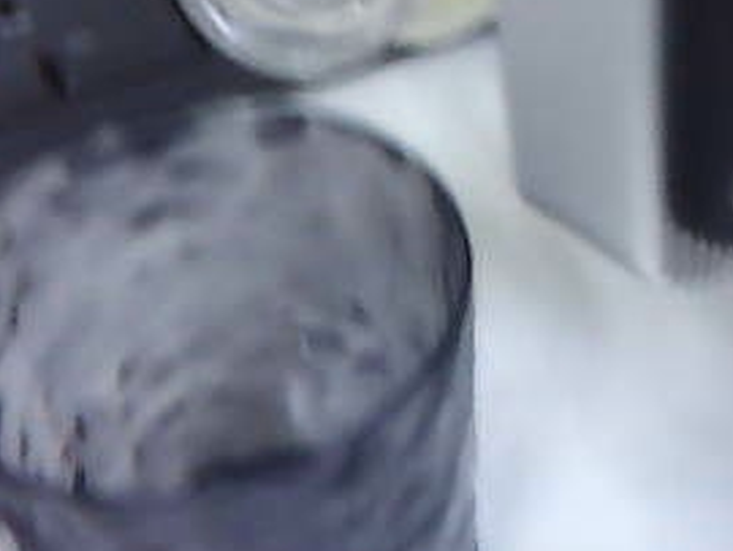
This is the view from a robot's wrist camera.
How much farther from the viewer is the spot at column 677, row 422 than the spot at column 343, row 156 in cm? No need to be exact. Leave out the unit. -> 6
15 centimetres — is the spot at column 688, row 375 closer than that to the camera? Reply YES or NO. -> NO
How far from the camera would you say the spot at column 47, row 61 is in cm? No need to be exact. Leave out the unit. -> 35
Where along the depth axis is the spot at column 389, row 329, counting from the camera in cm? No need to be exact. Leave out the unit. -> 23
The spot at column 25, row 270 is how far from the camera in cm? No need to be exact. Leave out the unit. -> 21
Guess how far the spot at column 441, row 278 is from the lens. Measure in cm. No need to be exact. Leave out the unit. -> 19
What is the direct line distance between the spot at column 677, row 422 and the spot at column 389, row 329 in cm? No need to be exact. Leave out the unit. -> 8
